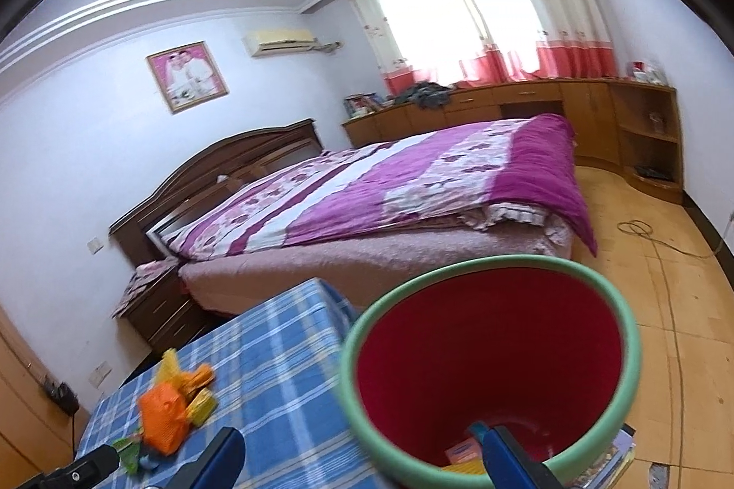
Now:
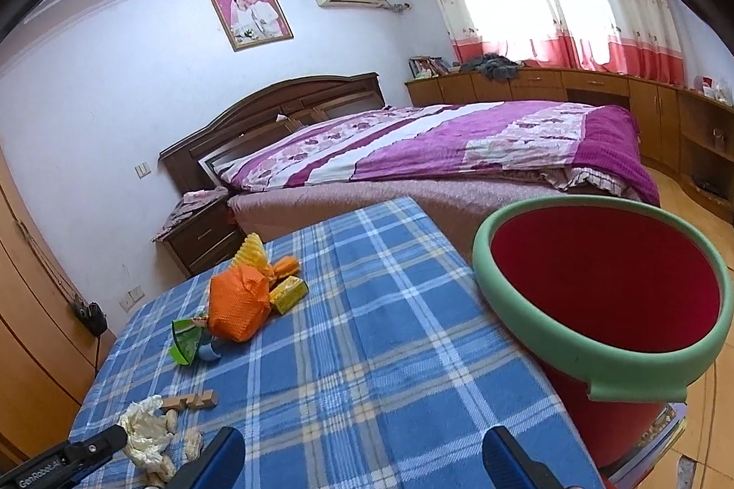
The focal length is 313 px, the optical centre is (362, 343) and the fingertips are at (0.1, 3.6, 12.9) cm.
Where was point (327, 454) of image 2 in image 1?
out of view
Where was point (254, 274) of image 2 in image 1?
[170, 394]
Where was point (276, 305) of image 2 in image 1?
[192, 419]
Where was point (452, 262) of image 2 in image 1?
[332, 367]
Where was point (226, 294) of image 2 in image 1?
[151, 414]
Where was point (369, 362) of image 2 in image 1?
[255, 480]
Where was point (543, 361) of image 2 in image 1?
[393, 478]
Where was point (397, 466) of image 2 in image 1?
out of view
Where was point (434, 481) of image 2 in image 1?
out of view
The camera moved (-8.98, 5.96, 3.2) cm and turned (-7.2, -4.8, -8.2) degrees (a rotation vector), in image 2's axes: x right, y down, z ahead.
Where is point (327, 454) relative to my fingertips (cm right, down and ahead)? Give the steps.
In image 1: out of view, so can't triangulate
Estimated depth ≈ 18.7 cm
Right of the camera ≈ -2.2 cm
Down from the camera ≈ 6.9 cm
From the fingertips = (right, down, depth) - fingertips = (-2.2, 6.9, 18.7) - (0.1, 3.6, 12.9) = (-2.3, 3.3, 5.8) cm
Is that point where the fingertips would close? no
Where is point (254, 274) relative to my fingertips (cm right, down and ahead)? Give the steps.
In image 1: (170, 394)
Lens distortion: too large to triangulate
Estimated depth ≈ 30.3 cm
Right of the camera ≈ -11.1 cm
Down from the camera ≈ -7.1 cm
From the fingertips = (right, down, depth) - fingertips = (-11.1, -7.1, 30.3) - (0.1, 3.6, 12.9) = (-11.2, -10.7, 17.4) cm
Is that point where the fingertips would close? no
